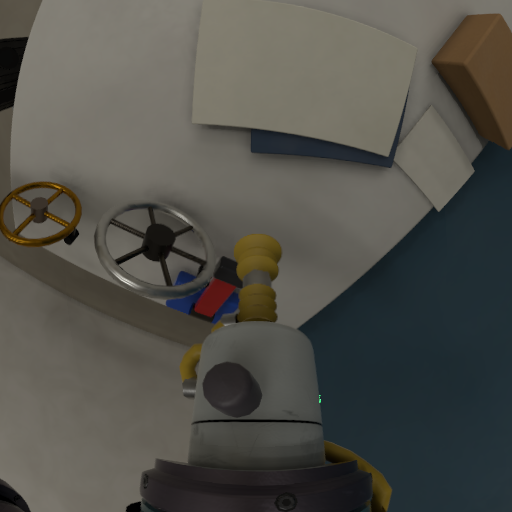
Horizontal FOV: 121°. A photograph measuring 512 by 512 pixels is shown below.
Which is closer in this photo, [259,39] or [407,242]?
[259,39]

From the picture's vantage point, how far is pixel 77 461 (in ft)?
3.33

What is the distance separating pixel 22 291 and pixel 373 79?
9.438ft

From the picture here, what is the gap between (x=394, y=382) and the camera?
44.6 cm

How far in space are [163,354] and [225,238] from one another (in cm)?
208.2

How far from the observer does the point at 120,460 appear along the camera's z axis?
123.2 cm

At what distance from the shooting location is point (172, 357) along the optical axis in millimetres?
2184

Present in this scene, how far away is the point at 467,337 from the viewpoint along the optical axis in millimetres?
337

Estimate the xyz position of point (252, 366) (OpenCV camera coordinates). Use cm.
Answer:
(-0.1, 2.9, 5.9)

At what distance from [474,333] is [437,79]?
1.642 feet

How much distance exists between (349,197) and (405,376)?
0.42 meters

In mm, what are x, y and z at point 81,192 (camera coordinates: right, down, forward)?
(-407, -148, 451)

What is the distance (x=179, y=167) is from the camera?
0.43 meters

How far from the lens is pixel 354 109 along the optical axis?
0.32 metres

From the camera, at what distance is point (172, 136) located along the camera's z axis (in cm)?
38.9

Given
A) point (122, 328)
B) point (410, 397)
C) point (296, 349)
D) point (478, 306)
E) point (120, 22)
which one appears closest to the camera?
point (296, 349)

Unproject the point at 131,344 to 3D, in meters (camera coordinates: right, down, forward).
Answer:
(-1.200, 0.853, 2.026)

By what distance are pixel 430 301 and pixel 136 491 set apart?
2305 mm

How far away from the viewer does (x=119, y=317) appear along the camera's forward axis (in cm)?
207.7

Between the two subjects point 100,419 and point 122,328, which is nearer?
point 100,419

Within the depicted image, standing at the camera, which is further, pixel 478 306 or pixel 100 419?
pixel 100 419

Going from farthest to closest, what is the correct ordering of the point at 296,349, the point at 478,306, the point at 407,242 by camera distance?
the point at 407,242, the point at 478,306, the point at 296,349

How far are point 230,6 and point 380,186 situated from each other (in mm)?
435
